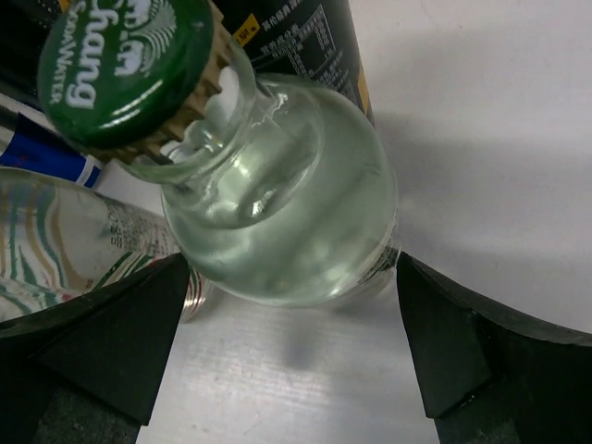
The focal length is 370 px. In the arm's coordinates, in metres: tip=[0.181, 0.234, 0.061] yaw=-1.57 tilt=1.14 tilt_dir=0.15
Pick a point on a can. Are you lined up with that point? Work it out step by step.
Can: at (305, 39)
Spot straight below the gripper: (290, 265)
Error right in the picture ≈ 0.027 m
Error up in the picture ≈ 0.050 m
Picture right, in the arm's axes = (cos(yaw), sin(yaw)) = (cos(-1.57), sin(-1.57)) = (0.001, -1.000)
Picture up, in the arm's axes = (-sin(yaw), cos(yaw)) = (1.000, 0.001)
Move = error right · picture right + error up · picture up = 0.027 · (0.001, -1.000) + 0.050 · (1.000, 0.001) = (0.050, -0.027) m
New position = tip + move = (0.181, 0.234) + (0.050, -0.027) = (0.231, 0.207) m
Distance to move = √(0.050² + (-0.027)²) = 0.057 m
Lined up (within 0.02 m)? 0.057 ≥ 0.02, so no
